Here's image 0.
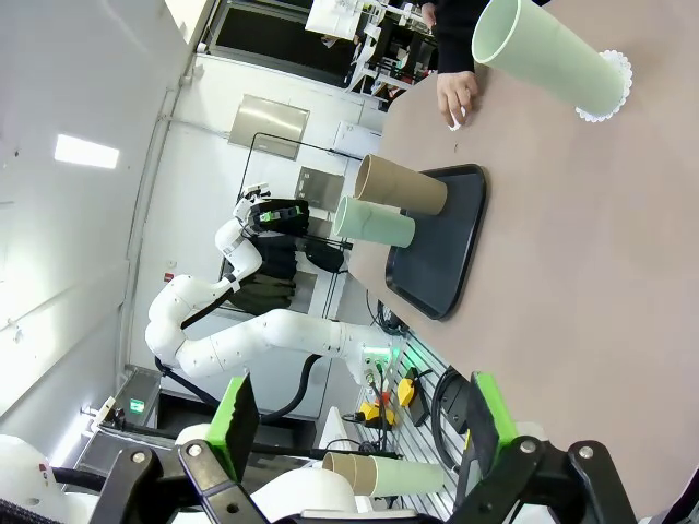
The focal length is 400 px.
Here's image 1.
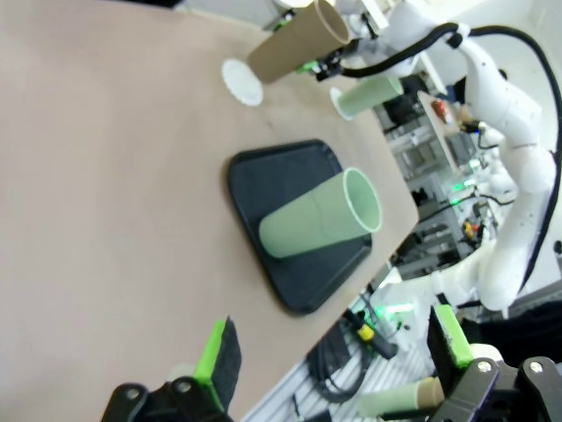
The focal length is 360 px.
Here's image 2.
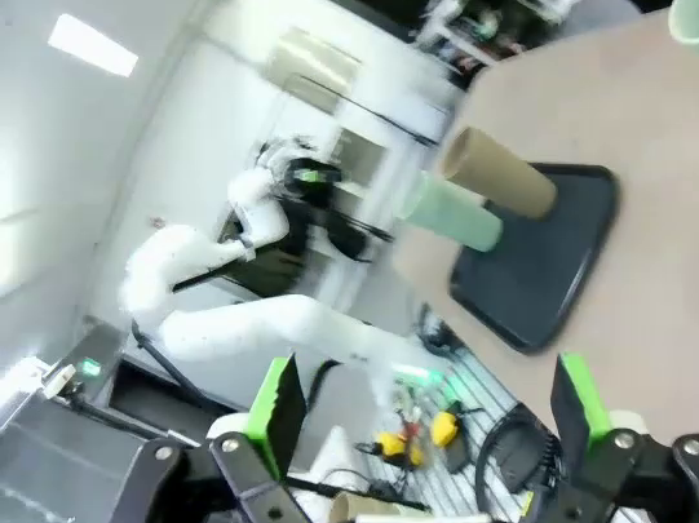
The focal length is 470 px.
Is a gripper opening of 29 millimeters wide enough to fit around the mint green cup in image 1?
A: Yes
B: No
B
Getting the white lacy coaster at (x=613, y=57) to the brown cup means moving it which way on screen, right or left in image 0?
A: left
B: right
A
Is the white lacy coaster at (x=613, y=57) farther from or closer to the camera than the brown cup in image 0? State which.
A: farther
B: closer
B
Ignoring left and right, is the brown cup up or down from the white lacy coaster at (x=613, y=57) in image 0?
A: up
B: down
B
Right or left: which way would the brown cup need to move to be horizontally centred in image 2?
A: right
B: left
B
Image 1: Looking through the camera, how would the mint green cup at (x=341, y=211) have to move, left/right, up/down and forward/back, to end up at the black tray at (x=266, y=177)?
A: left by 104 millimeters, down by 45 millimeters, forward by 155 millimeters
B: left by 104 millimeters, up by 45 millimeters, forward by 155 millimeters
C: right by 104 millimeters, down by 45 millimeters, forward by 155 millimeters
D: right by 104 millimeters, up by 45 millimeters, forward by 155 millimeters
B
